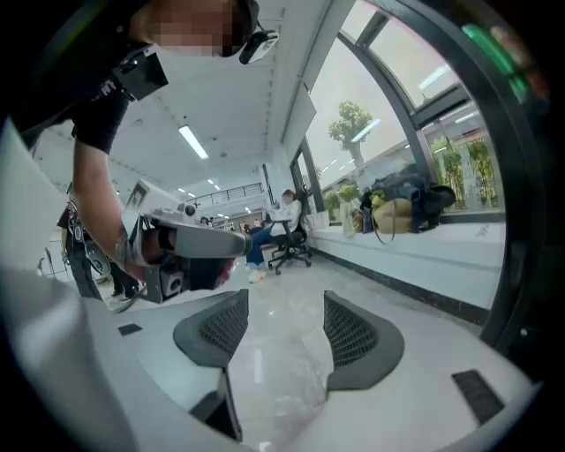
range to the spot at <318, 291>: 102 centimetres.
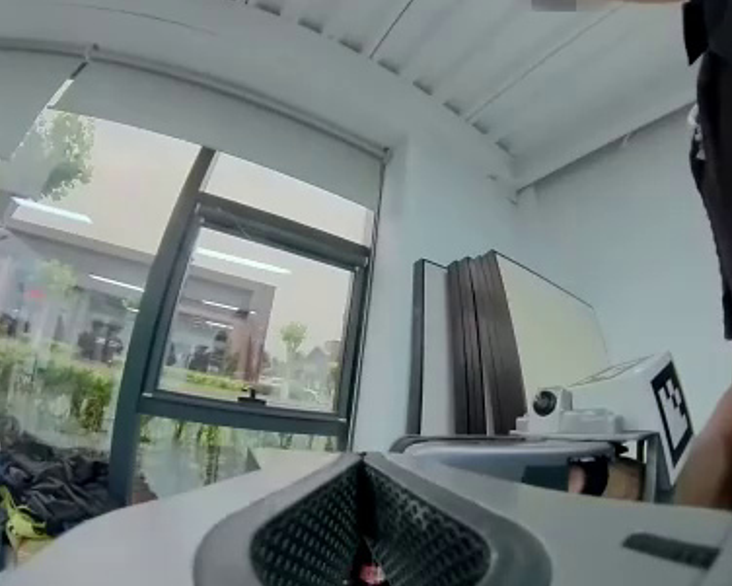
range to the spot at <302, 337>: 129 centimetres.
